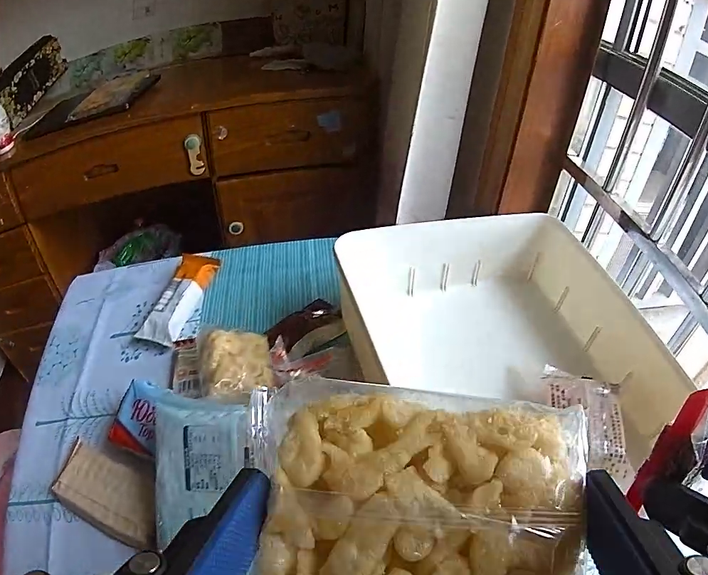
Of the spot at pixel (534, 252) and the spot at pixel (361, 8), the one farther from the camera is the spot at pixel (361, 8).
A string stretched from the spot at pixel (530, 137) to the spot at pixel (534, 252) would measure two hundred eighty millimetres.
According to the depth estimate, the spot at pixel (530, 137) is six hundred forty-three millimetres from the camera.
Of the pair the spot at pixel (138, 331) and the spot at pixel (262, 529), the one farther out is the spot at pixel (138, 331).
